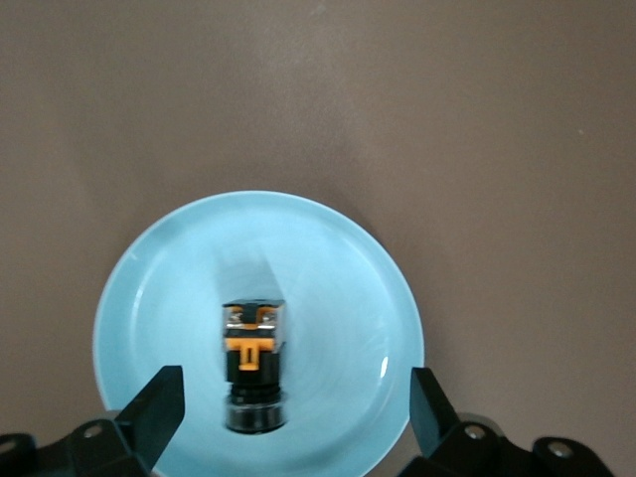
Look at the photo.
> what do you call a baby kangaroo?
a baby kangaroo is called a joey.
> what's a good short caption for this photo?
small gadget resting on a dish
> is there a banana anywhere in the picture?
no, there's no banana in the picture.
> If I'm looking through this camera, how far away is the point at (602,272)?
23.0 cm.
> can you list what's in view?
a light blue plate, a black and orange switch-like part, two black gripper fingers, a brown surface
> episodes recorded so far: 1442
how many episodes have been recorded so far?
1442 episodes have been recorded so far.
